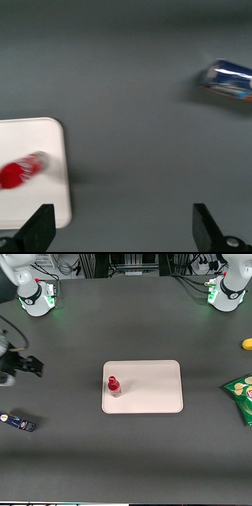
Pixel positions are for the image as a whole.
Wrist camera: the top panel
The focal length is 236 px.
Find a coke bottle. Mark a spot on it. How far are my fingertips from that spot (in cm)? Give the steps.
Where the fingertips would meet: pixel (121, 208), depth ≈ 15.5 cm
Coke bottle: pixel (11, 173), depth ≈ 42.4 cm
Ahead = object depth - fingertip depth = 42.4 - 15.5 = 26.9 cm
Right of the fingertips ≈ -21.6 cm
Down from the fingertips ≈ 3.1 cm
Total distance = sqrt(ahead^2 + right^2 + down^2) = sqrt(26.9^2 + (-21.6)^2 + 3.1^2) = 34.6 cm
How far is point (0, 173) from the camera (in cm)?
41.3
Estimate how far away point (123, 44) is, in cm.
51.6
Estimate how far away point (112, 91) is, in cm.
52.8
